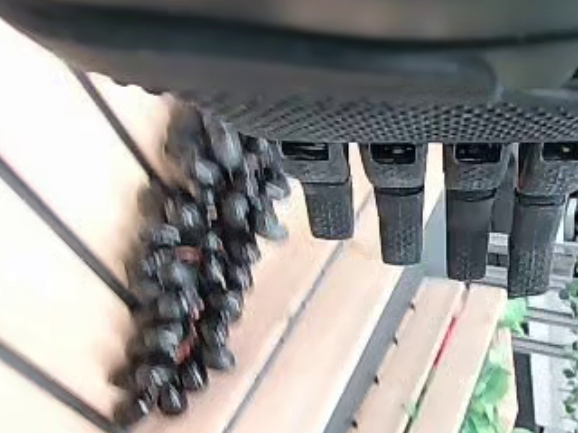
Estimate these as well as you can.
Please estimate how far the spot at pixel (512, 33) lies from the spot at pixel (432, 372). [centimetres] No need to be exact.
69 centimetres.
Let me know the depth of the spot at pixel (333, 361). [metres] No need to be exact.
0.39 metres.
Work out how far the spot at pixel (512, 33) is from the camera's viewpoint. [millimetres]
56 millimetres.
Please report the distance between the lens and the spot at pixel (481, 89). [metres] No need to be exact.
0.06 metres.
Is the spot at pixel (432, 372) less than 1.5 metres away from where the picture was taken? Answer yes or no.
Yes.
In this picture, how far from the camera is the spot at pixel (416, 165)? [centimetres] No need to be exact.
13 centimetres.
